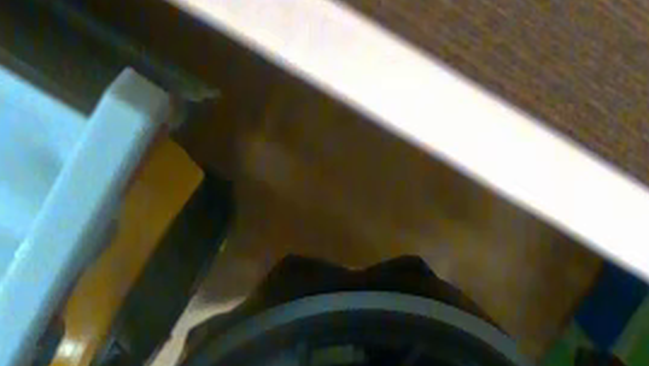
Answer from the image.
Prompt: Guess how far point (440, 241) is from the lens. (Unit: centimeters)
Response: approx. 13.6 centimeters

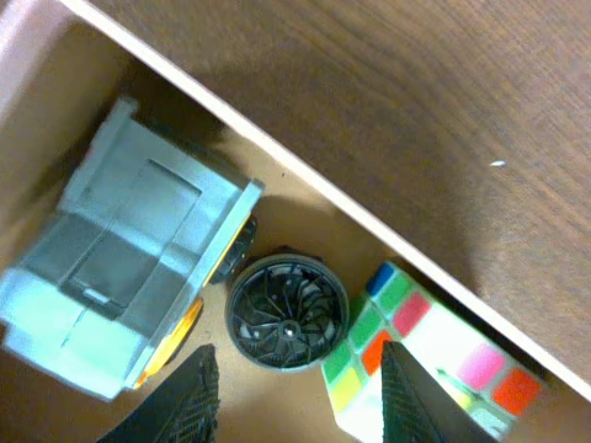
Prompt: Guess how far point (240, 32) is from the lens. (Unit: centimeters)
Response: approx. 17.0 centimeters

